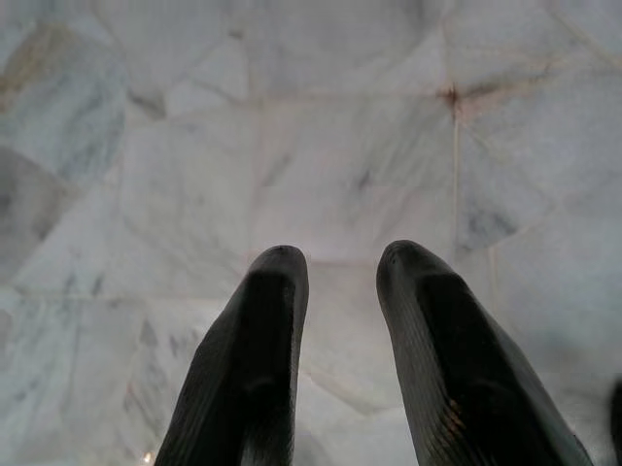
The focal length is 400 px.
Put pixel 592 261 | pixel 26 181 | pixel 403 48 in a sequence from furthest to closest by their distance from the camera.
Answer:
1. pixel 26 181
2. pixel 403 48
3. pixel 592 261

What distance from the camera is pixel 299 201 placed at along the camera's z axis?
2.556 ft

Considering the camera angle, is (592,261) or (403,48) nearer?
(592,261)

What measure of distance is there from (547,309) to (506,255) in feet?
0.341

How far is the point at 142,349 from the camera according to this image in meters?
0.821

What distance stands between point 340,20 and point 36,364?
100.1 cm

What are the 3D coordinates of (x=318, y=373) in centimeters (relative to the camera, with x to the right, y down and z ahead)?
(0.9, 25.0, 70.5)

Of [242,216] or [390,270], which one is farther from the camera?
[242,216]

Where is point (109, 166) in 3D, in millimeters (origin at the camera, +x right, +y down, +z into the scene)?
(-457, -150, 884)

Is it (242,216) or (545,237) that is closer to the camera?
(545,237)

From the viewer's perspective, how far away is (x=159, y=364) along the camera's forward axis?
807 millimetres

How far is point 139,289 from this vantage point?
83.8cm

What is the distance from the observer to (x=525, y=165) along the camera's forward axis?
0.669m

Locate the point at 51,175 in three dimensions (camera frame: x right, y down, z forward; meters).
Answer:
(-0.607, -0.135, 0.914)

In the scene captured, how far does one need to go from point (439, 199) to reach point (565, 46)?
1.141ft

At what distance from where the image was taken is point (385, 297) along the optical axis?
9.7cm

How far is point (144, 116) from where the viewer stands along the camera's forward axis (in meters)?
0.880

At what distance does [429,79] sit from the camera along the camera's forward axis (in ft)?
2.461

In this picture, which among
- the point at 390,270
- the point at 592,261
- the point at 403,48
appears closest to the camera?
the point at 390,270

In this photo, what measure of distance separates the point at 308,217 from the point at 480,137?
343 mm

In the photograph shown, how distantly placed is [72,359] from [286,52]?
0.808 metres

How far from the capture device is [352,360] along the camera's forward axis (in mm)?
693

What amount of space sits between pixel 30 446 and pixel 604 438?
109.1 centimetres
